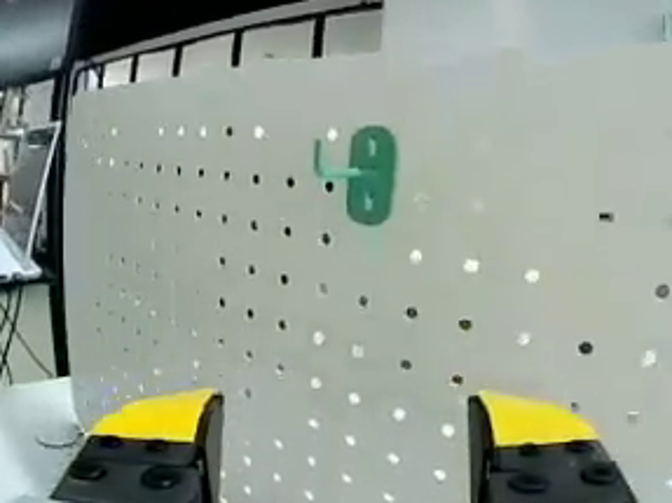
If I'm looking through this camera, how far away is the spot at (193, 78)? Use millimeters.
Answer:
303 millimeters or so.
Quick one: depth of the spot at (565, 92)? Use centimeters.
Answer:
Depth: 16.6 centimeters.
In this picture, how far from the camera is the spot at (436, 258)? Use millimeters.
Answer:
207 millimeters.
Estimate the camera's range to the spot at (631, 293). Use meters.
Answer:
Roughly 0.159 meters.
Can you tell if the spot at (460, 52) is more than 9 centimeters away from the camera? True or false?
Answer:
True
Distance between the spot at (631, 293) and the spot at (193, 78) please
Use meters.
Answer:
That's roughly 0.281 meters.
